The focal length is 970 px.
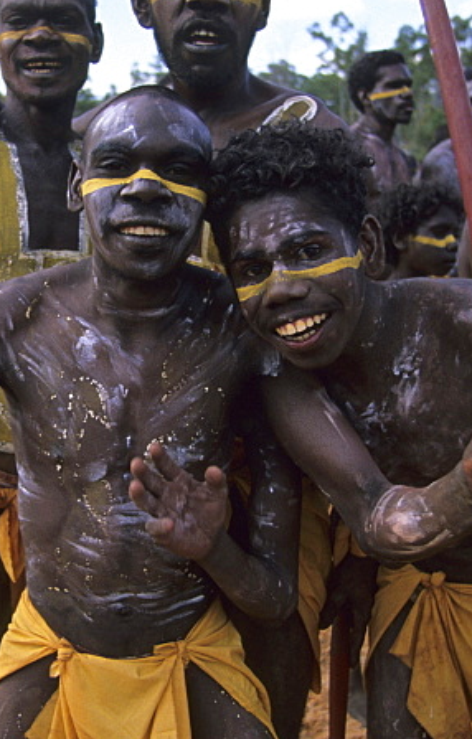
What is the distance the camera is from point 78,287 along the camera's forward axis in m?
2.27

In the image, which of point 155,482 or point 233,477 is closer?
point 155,482

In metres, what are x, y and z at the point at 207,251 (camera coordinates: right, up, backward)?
(-0.08, 0.32, -2.59)

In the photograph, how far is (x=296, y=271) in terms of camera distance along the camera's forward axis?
6.73ft

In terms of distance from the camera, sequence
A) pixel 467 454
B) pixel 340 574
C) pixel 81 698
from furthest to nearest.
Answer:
1. pixel 340 574
2. pixel 81 698
3. pixel 467 454

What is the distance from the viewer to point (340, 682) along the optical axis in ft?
8.74

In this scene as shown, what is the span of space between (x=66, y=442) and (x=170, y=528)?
16.1 inches

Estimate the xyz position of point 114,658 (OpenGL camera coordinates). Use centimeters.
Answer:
(-28, -67, -223)

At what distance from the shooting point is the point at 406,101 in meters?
6.40

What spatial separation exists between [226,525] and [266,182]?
0.75 meters

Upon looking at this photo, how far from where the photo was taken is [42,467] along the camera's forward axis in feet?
7.32

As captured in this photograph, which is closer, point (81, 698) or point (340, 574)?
point (81, 698)

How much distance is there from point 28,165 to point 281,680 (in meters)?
1.53

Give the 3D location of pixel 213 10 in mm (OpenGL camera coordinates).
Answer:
(-61, 959, -2581)

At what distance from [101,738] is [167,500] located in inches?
24.3

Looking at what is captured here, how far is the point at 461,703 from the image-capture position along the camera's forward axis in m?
2.39

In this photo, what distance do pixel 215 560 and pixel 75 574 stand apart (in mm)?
377

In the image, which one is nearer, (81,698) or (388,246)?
(81,698)

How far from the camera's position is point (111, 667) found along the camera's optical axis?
218 cm

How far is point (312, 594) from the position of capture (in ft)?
8.17

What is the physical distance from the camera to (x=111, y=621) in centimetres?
222

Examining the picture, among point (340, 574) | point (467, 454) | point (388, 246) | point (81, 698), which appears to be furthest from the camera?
point (388, 246)

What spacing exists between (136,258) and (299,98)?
3.02 ft
